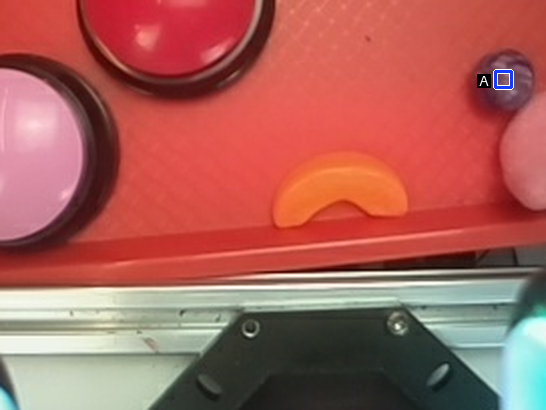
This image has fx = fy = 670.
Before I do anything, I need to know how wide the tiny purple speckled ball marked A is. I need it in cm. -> 2.6
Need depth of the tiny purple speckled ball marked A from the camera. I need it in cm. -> 27.8
